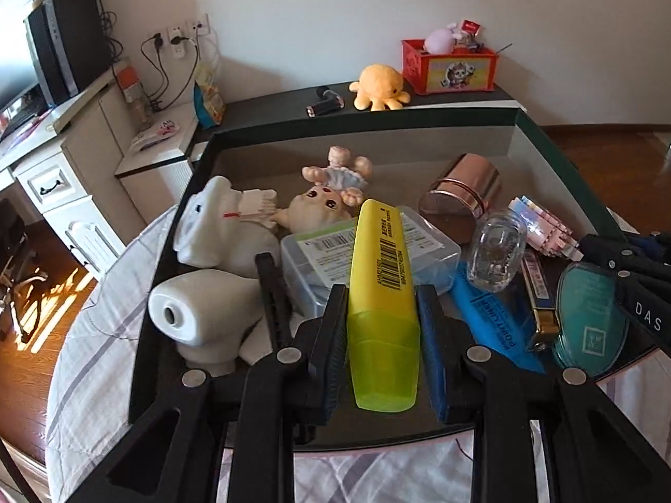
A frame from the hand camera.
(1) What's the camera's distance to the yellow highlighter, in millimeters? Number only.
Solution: 109
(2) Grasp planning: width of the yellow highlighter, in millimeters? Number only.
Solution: 24
